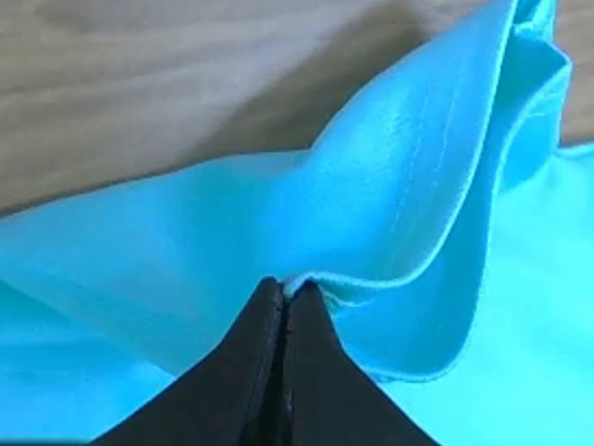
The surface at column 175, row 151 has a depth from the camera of 222 mm.
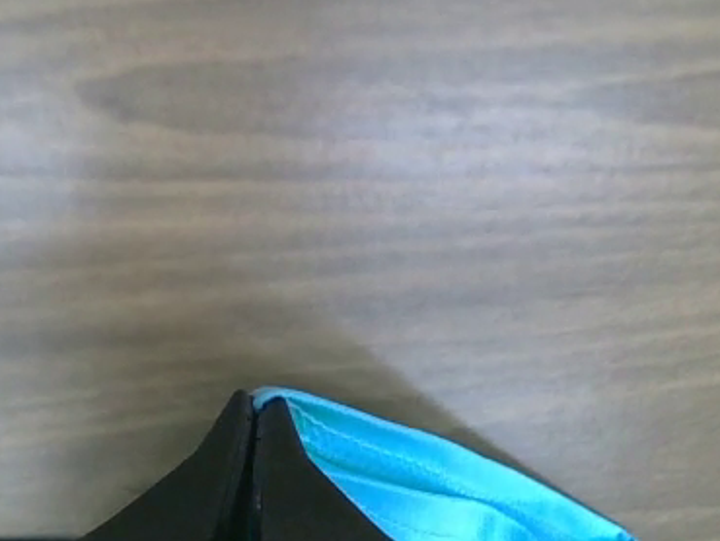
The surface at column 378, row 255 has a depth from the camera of 184 mm.
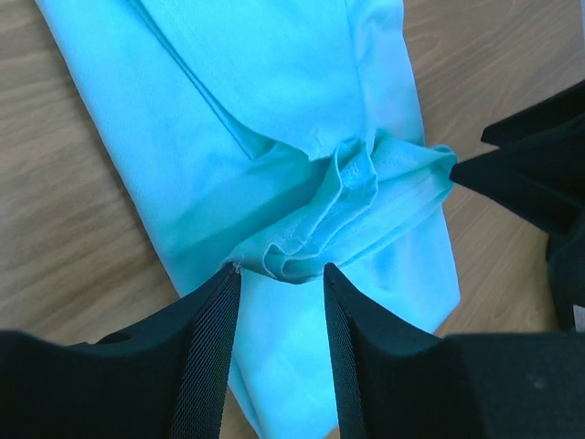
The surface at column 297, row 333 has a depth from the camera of 210 mm.
